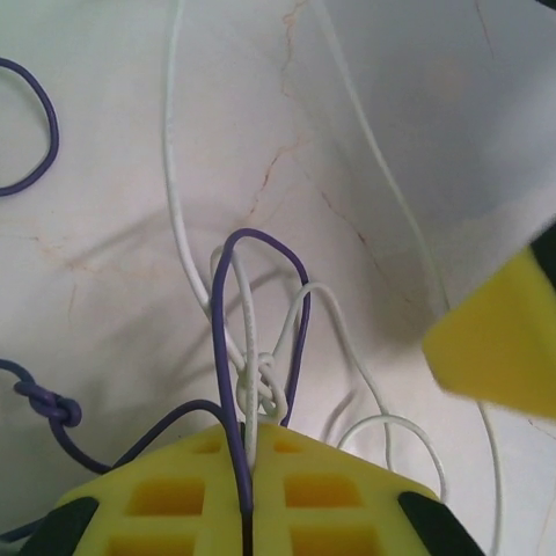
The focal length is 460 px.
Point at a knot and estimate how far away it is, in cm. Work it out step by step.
Pixel: (57, 408)
Endpoints: (13, 389), (80, 418)
Size in pixels = sqrt((80 - 13)**2 + (418 - 389)**2) = 73 px
Real size ~ 1.4 cm
Depth = focal length * real size / size in pixels = 460 * 1.4 / 73 = 8.8 cm
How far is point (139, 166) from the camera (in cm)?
11.2
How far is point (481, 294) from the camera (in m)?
0.091
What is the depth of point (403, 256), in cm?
14.1
